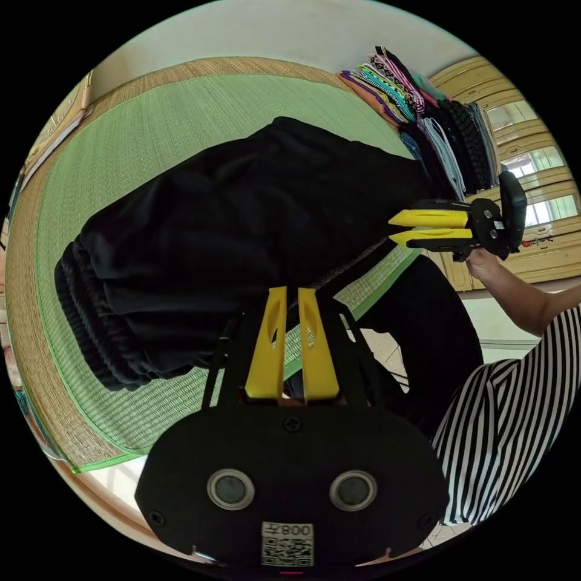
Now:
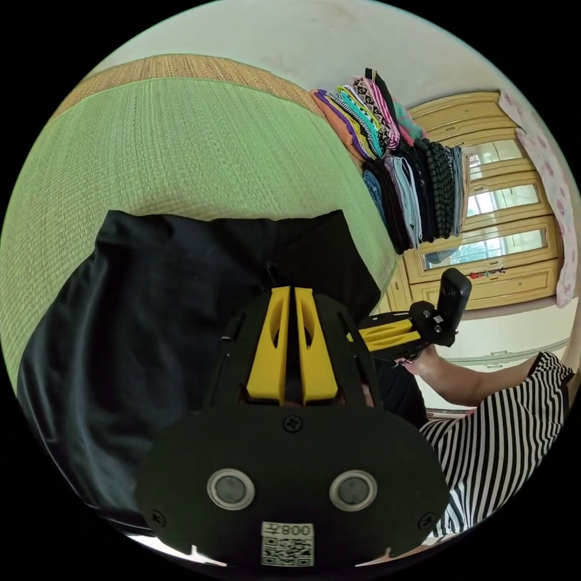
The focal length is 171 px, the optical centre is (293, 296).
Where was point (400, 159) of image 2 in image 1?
[430, 119]
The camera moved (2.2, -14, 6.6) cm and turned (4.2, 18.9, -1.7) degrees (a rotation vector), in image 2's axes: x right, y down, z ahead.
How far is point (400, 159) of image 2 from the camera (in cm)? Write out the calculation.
Same point in image 1: (430, 119)
Lens distortion: too large to triangulate
Depth ≈ 45.1 cm
